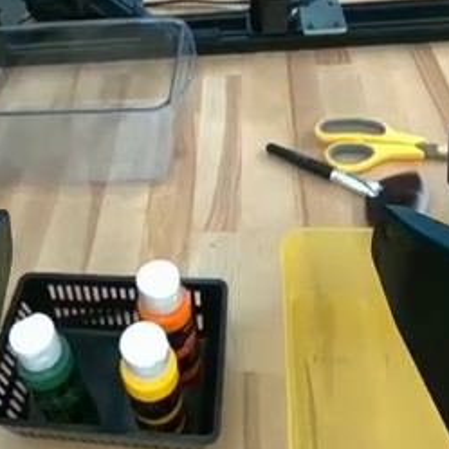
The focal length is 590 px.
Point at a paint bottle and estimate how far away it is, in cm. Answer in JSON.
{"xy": [148, 368], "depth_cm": 32.8}
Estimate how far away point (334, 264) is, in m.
0.431
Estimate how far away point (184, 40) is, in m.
0.612
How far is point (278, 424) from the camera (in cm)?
38.6
